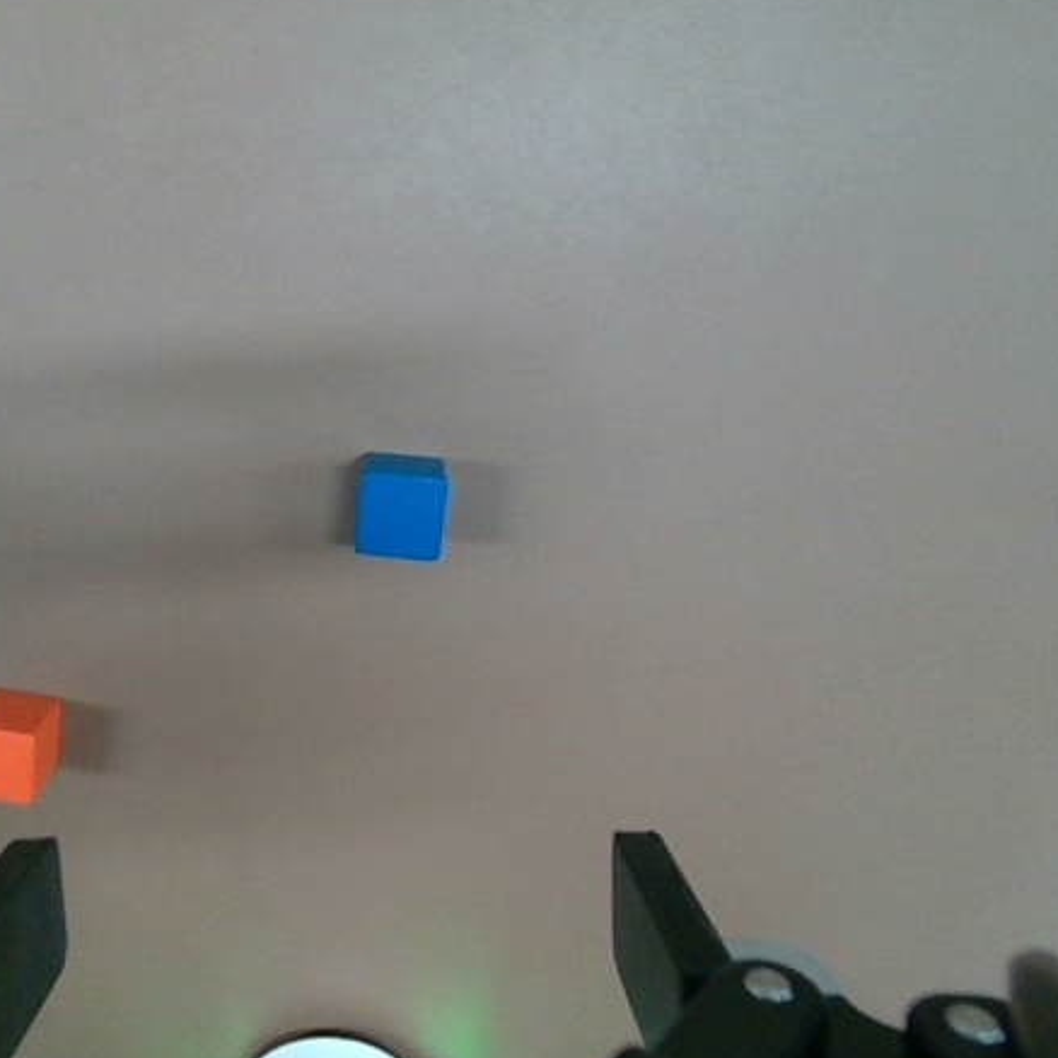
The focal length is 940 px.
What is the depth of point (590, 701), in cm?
61.5
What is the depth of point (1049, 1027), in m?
0.439
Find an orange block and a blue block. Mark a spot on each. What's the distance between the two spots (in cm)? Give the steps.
Orange block: at (10, 733), depth ~ 57.3 cm
Blue block: at (402, 491), depth ~ 52.7 cm
Difference across the image ~ 28.2 cm
Depth difference = 57.3 - 52.7 = 4.6 cm
Straight-line distance = sqrt(difference across the image**2 + depth difference**2) = sqrt(28.2**2 + 4.6**2) = 28.6 cm
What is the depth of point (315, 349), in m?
0.553
